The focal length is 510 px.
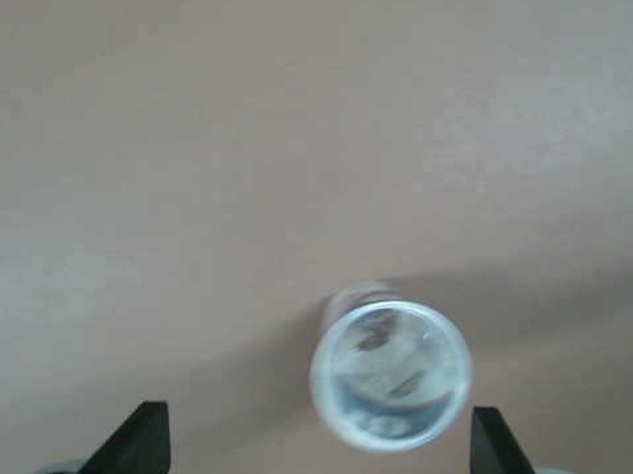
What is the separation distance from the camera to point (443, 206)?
464 mm

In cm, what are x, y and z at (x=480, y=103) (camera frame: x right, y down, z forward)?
(15.2, -12.4, 46.5)

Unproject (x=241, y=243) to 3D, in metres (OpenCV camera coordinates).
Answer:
(-0.067, 0.006, 0.470)

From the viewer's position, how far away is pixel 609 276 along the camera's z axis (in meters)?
0.456

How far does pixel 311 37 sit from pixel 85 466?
0.427 meters

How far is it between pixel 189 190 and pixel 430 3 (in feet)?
0.923

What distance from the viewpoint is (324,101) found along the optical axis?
471 mm

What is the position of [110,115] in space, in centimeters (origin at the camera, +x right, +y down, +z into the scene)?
(-18.6, -11.0, 47.7)

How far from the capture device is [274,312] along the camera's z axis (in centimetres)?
46.6

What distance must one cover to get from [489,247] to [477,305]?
5.4cm

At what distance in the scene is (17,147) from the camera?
0.479 m

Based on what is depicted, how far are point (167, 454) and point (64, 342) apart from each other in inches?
14.41

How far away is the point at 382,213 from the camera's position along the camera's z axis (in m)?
0.466

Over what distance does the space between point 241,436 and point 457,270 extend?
0.811 ft

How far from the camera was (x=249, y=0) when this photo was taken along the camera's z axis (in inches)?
18.72

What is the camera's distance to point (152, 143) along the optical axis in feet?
1.558

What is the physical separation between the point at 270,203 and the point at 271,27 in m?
0.163

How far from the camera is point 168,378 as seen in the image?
0.468 meters
